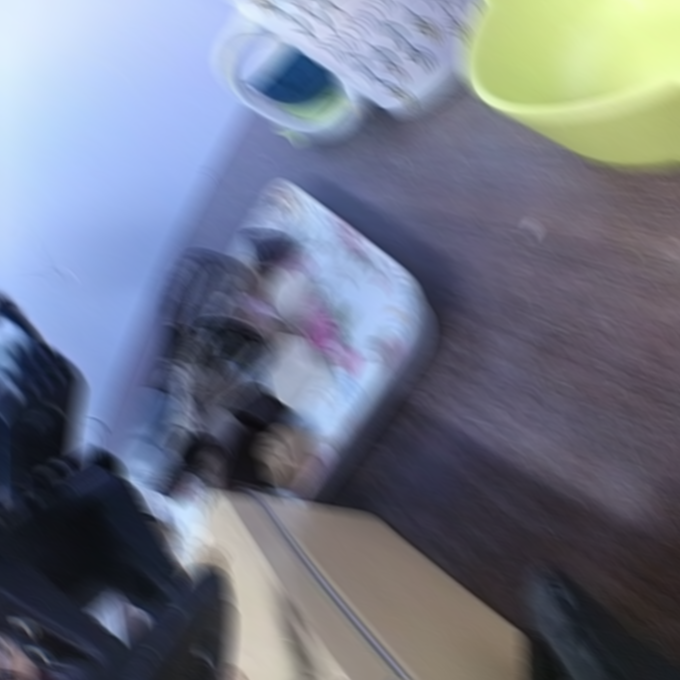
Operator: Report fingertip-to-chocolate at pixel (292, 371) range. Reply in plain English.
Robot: Approximately 14.1 centimetres.
